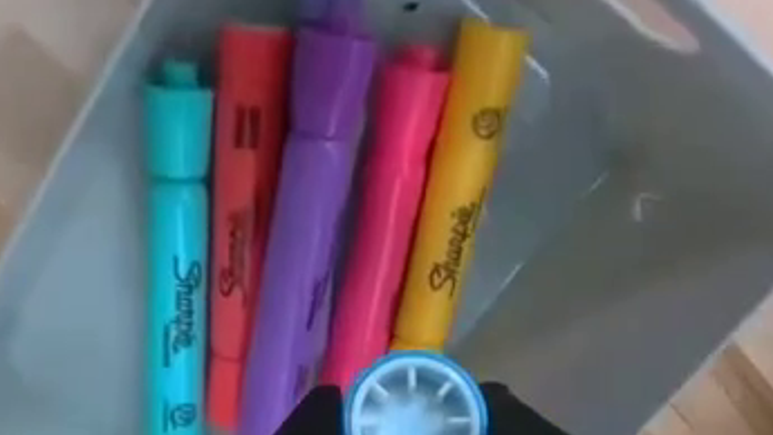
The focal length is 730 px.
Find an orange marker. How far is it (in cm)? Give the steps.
Position in the image: (464, 137)
Edge pixels: (425, 181), (485, 194)
Apparent size = √((485 - 425)² + (194 - 181)²) = 61 px
Real size ≈ 1.6 cm
Depth = focal length · real size / apparent size = 730 · 1.6 / 61 = 19.1 cm
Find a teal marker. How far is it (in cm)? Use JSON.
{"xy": [175, 306], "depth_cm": 20.6}
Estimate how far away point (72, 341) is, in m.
0.225
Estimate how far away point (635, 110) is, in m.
0.189
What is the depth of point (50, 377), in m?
0.230
